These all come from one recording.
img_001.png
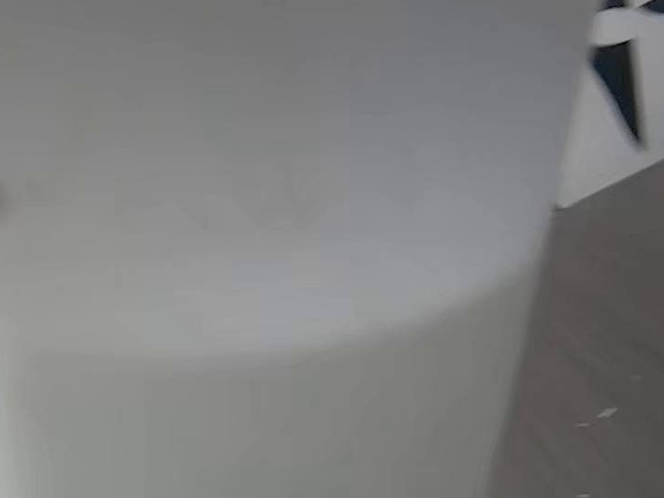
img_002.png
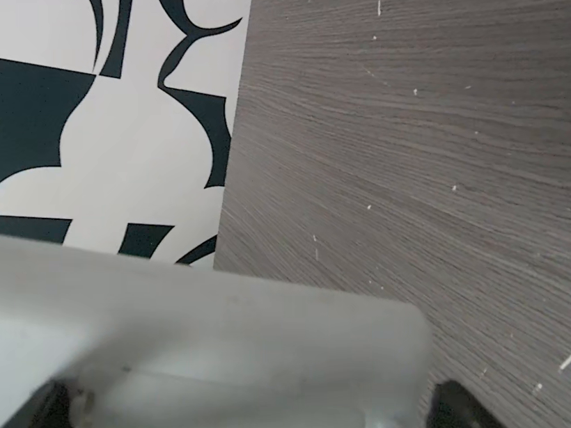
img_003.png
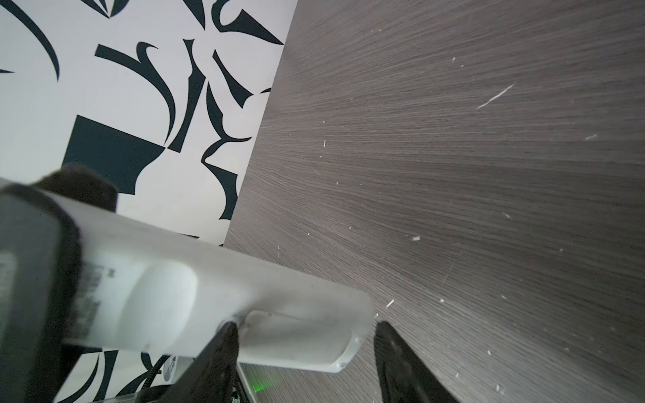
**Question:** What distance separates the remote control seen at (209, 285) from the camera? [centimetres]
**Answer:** 8.8 centimeters

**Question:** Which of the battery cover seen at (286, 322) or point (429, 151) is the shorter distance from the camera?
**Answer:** the battery cover seen at (286, 322)

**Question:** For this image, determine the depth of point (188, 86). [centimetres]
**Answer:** 47.4 centimeters

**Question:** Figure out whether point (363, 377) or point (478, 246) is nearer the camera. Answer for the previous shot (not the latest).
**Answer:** point (363, 377)

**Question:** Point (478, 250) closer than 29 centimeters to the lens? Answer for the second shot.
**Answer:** yes

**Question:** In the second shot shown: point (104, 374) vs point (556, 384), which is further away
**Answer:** point (556, 384)

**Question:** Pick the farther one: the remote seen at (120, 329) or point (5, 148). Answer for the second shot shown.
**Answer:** point (5, 148)

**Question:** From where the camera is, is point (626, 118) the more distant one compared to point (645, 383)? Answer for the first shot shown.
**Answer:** yes

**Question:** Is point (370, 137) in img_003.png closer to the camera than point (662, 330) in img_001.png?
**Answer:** yes

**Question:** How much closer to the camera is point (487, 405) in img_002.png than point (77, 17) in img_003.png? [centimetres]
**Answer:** 14.3 centimeters

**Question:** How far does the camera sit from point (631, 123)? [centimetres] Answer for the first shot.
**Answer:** 72.9 centimeters

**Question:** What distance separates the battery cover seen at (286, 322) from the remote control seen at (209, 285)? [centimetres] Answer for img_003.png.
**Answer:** 3.8 centimeters

